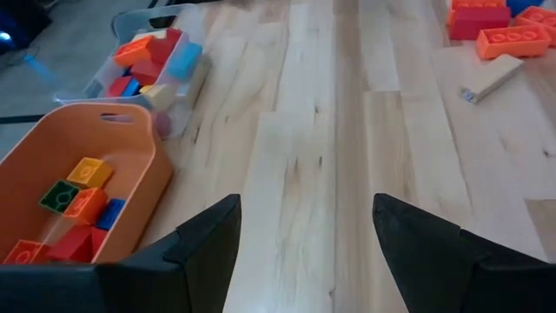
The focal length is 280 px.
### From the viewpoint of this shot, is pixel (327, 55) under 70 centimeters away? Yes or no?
yes

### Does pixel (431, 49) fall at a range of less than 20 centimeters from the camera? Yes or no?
no

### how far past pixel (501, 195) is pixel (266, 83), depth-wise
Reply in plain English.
Along the viewing axis, pixel (266, 83) lies beyond pixel (501, 195) by 14.7 centimeters.

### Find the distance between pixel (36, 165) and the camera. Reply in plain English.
The camera is separated from pixel (36, 165) by 30.1 centimeters.

